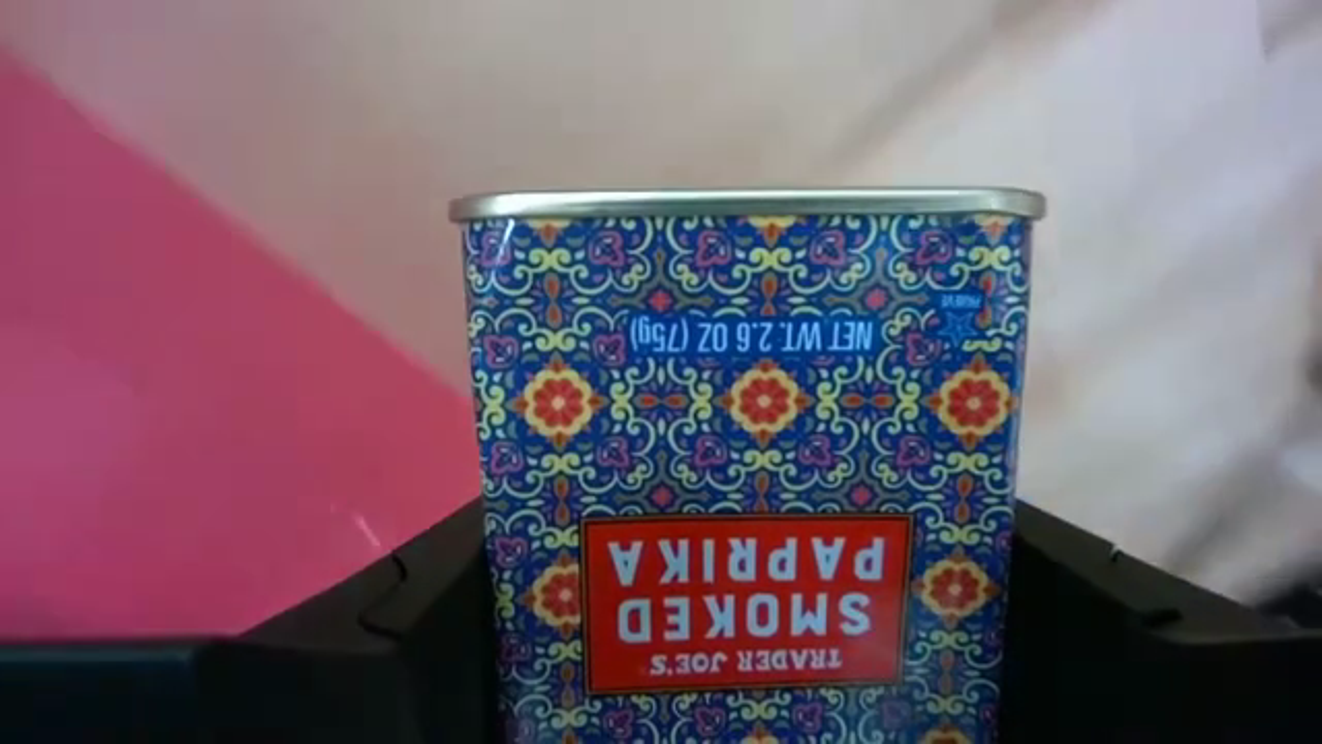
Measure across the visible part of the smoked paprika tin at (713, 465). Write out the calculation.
Real span: about 5.7 cm
Endpoints: (482, 465), (1015, 465)
Apparent span = 1015 - 482 = 533 px
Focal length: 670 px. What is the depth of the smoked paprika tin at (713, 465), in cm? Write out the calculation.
Distance from the camera = focal length * real span / apparent span = 670 * 5.7 / 533 = 7.2 cm
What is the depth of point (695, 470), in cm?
7.0
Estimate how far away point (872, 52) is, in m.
0.161
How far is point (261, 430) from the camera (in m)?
0.182
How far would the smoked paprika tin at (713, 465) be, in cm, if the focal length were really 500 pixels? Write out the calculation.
Distance from the camera = focal length * real span / apparent span = 500 * 5.7 / 533 = 5.3 cm
